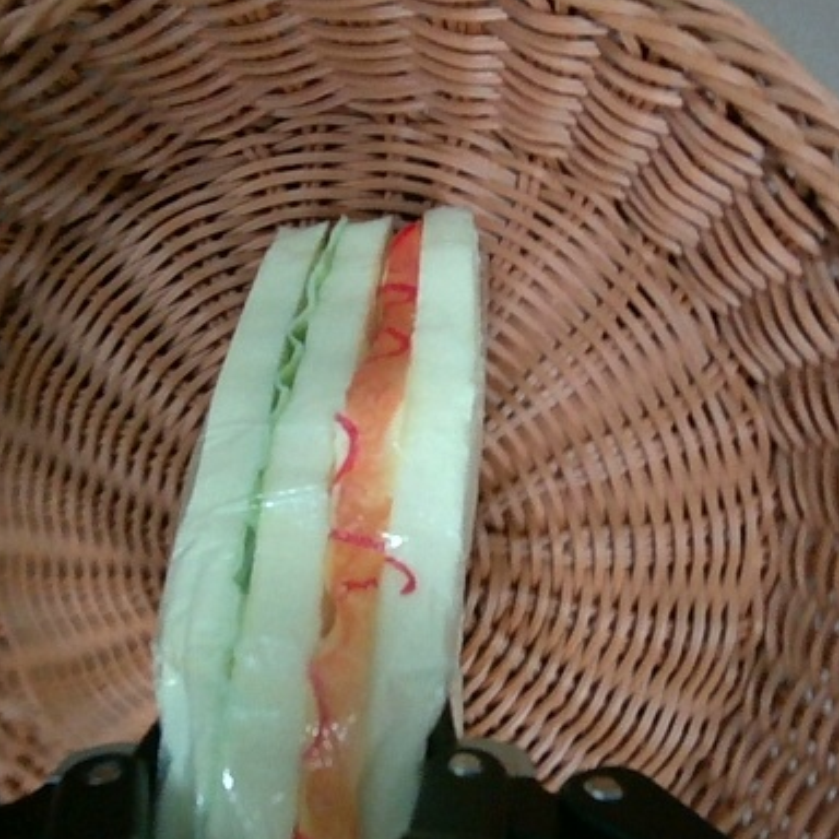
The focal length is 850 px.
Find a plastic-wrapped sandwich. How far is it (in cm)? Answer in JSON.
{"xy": [315, 577], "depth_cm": 13.2}
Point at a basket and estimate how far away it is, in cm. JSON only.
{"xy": [757, 566], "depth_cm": 21.1}
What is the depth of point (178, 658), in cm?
12.7
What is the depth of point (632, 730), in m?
0.218
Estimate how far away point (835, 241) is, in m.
0.164
